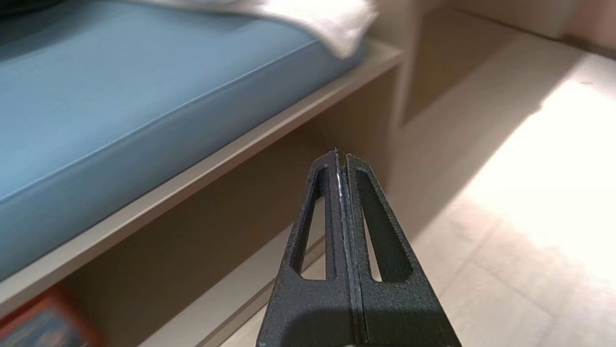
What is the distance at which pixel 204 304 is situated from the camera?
2.356ft

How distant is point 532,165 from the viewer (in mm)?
1066

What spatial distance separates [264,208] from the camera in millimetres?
873

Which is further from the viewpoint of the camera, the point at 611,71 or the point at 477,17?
the point at 477,17

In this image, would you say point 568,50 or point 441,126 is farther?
point 568,50

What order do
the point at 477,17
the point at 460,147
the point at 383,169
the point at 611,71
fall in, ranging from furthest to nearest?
1. the point at 477,17
2. the point at 611,71
3. the point at 460,147
4. the point at 383,169

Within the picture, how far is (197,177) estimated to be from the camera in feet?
1.535

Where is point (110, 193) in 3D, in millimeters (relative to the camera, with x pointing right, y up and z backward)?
(-217, -21, -409)

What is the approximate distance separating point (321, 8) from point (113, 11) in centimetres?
31.6

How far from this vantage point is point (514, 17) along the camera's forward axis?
1603mm

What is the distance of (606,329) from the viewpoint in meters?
0.740

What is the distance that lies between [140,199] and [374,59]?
0.447 meters

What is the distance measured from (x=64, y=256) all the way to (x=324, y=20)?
1.450ft

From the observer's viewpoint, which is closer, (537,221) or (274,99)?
(274,99)

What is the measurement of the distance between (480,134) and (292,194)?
65.2 centimetres

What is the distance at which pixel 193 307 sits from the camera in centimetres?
71.5

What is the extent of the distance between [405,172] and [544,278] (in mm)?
418

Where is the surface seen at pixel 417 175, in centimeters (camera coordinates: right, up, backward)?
(30.7, -0.5, -104.7)

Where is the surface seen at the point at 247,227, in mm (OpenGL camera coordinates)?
(-134, -122, -837)

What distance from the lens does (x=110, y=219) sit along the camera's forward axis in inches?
16.57

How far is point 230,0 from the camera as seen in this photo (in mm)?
524

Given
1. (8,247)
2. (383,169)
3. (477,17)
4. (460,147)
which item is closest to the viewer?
(8,247)

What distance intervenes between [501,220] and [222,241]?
68.7 centimetres
